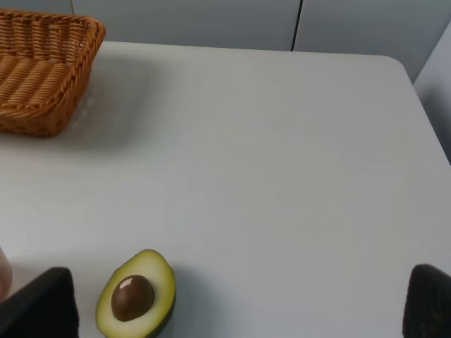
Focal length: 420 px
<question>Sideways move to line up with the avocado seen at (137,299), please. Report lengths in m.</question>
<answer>0.073 m left</answer>
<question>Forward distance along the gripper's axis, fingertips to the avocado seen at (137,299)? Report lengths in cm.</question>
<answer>17.4 cm</answer>
